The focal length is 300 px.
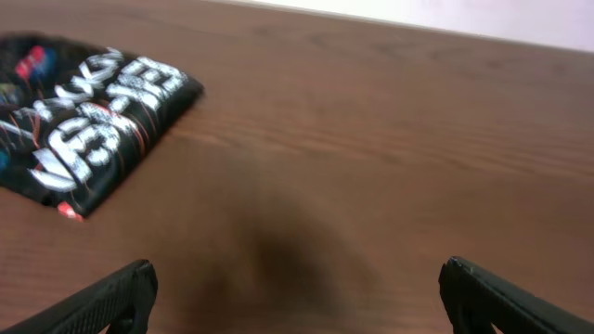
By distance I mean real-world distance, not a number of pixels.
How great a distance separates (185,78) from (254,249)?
0.651 feet

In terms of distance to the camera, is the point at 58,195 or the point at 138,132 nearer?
the point at 58,195

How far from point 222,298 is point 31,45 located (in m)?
0.346

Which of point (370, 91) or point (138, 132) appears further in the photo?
point (370, 91)

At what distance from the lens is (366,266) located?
0.249 meters

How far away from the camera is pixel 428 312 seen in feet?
0.762

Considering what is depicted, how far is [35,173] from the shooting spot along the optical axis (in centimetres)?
23.9

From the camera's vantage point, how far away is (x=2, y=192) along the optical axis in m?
0.246

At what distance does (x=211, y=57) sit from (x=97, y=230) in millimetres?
265

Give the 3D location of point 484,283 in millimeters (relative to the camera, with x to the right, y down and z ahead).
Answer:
(46, 29, 75)

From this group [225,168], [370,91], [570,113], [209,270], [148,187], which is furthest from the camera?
[570,113]

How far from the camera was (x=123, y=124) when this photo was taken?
0.264 metres

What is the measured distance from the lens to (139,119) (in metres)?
0.274

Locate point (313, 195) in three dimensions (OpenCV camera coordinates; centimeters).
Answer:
(1.4, 2.6, 28.7)

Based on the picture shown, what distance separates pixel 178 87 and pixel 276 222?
17.4 centimetres

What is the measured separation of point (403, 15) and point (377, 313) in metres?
0.521

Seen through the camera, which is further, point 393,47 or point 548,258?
point 393,47

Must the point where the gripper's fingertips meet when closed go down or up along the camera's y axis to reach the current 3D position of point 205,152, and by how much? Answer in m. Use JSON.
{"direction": "up", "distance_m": 0.049}

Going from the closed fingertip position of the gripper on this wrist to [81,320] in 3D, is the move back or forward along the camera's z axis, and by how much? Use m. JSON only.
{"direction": "back", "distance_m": 0.032}

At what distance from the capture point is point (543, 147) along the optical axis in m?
0.385

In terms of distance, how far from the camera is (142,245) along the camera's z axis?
9.22 inches

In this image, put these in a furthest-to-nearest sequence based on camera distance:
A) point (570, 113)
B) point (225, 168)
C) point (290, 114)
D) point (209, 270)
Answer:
point (570, 113), point (290, 114), point (225, 168), point (209, 270)

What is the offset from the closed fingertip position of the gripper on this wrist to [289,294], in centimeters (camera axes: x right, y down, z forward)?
(-0.6, 6.2, 13.1)

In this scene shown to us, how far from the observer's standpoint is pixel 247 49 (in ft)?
1.423

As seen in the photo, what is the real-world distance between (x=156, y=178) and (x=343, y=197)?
175mm

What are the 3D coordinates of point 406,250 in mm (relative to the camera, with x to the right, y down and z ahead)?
(94, 73, 263)

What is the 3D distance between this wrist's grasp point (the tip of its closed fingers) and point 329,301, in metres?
0.150
